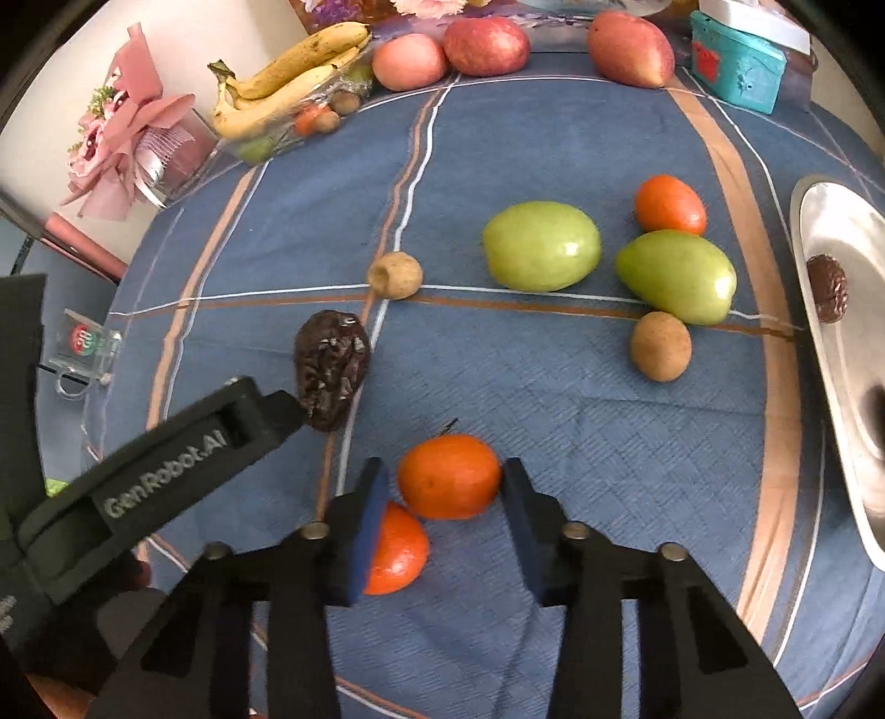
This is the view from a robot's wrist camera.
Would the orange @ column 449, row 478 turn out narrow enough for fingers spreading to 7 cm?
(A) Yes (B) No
A
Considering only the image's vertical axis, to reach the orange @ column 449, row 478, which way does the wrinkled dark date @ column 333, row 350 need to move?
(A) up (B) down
B
